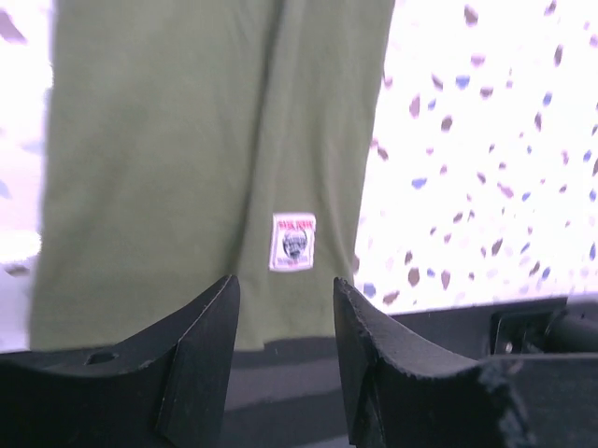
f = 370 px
Operator: Suppose the olive cloth at <208, 117> moved straight down the image without any sideways drift. Would it end up in the right half of the frame?
Robot: no
Operator: If an object at the centre and the olive cloth at <208, 117> were listed from left to right, would the olive cloth at <208, 117> be listed before or after the centre object?
Robot: before
